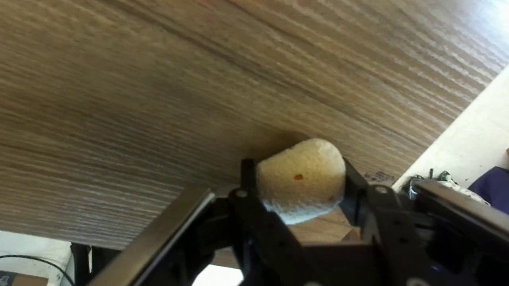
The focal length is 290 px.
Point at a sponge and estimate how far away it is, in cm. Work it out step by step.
Position in the image: (301, 176)
Endpoints: (287, 148), (319, 215)
Apparent span = sqrt((319 - 287)^2 + (215 - 148)^2) = 74 px
Real span: about 3.7 cm
Distance = focal length * real span / apparent span = 290 * 3.7 / 74 = 14.5 cm
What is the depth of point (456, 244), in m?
0.106
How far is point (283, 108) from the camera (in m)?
0.151
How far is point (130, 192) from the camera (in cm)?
16.8
